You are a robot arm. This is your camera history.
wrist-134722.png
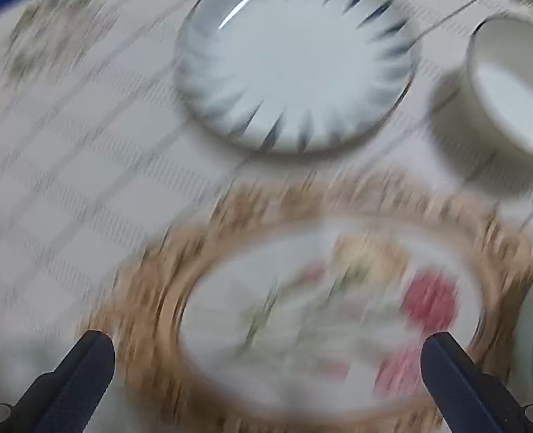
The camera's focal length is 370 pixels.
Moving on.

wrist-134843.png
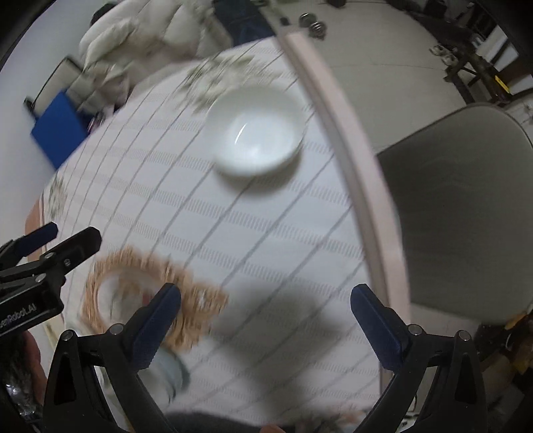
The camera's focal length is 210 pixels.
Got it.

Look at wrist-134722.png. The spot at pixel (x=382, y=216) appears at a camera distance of 0.235 m.
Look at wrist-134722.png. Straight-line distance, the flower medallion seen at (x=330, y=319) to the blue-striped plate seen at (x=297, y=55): 0.190 m.
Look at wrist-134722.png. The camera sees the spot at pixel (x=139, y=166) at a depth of 0.268 m.
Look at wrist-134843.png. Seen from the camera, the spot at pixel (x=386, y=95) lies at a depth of 0.848 m.
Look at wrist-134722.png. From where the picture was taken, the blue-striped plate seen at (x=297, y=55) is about 0.259 m away.
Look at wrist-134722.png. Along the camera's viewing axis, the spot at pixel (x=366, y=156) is 0.242 m out.
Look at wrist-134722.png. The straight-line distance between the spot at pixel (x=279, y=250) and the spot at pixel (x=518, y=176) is 0.183 m.
